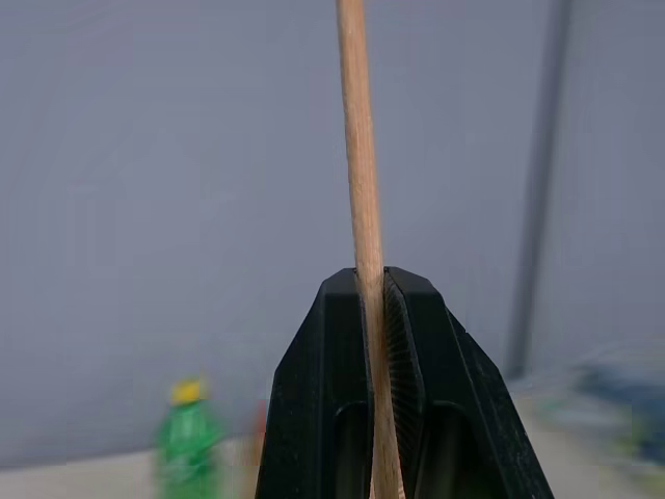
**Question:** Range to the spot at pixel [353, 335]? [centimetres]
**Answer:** 6.8 cm.

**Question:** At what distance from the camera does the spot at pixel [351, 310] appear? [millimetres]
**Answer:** 73 mm.

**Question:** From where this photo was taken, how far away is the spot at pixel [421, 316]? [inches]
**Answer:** 2.9 in.

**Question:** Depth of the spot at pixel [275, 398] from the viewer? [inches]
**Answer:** 2.5 in.

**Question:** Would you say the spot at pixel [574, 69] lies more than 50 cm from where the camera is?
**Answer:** Yes.

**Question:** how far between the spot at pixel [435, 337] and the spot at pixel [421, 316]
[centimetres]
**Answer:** 0.5 cm.

